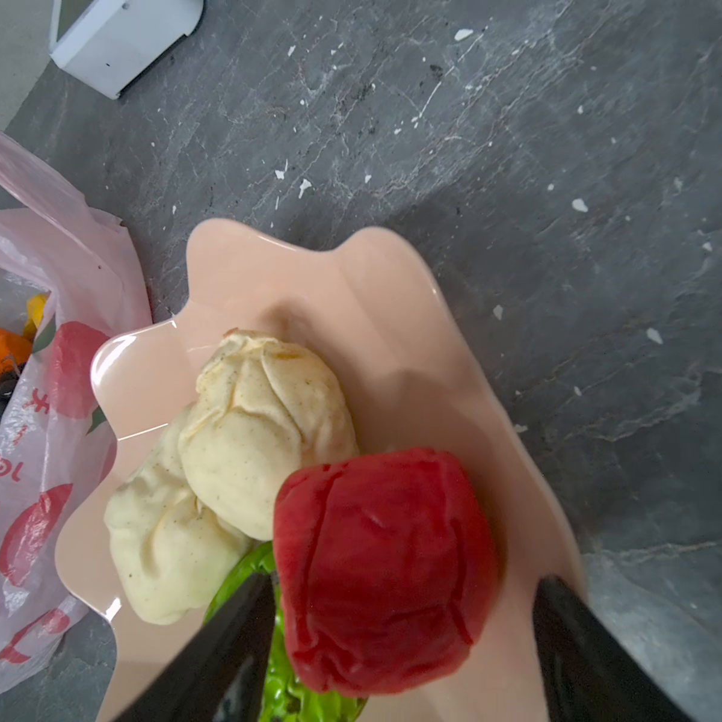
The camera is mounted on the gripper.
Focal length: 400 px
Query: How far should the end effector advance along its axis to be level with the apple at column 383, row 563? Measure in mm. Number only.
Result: 10
